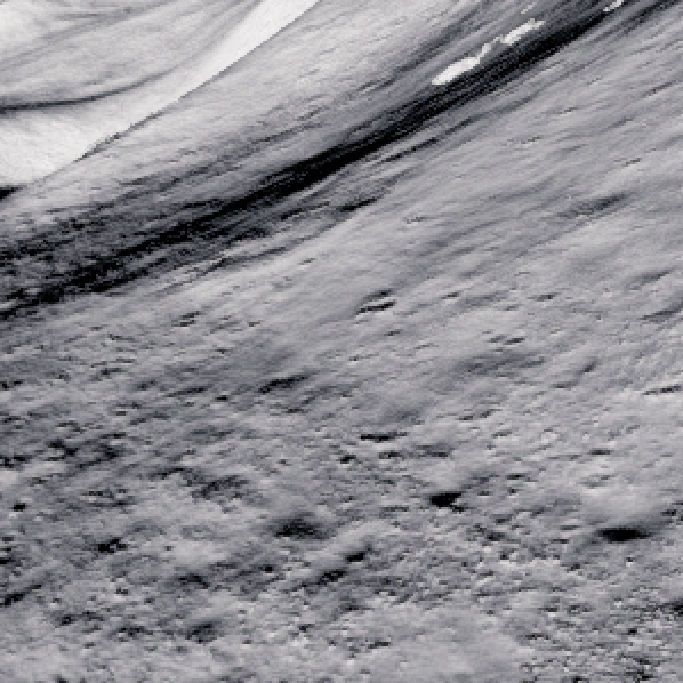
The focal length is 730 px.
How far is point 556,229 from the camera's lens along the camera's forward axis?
1423cm

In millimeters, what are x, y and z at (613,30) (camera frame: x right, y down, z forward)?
(7228, -8400, 22046)

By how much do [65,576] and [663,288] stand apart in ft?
33.9

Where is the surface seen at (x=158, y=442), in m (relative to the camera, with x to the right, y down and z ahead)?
(-3.70, 2.03, 14.18)

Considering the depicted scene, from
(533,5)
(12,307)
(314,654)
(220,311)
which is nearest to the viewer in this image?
(314,654)

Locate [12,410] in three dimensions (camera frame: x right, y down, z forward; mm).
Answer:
(-9067, 1884, 18955)

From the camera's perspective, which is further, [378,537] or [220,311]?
[220,311]

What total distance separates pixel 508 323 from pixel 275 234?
1175 centimetres

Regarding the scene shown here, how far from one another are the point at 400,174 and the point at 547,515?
14223mm

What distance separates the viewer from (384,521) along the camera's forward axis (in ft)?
32.2

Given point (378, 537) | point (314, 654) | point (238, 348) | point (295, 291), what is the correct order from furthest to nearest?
point (295, 291)
point (238, 348)
point (378, 537)
point (314, 654)

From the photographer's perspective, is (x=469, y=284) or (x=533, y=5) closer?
(x=469, y=284)

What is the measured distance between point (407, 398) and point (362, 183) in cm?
1221

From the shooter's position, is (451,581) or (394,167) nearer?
(451,581)

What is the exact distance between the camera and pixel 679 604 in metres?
7.37

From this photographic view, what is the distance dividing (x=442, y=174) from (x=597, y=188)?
17.8 ft

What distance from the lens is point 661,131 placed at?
603 inches

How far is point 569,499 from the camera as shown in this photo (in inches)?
353

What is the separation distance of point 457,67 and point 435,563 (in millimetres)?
25888

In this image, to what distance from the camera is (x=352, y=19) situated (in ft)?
187

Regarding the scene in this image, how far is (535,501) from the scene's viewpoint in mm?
9139

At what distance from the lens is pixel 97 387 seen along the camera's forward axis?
18040mm

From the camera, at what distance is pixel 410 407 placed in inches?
463
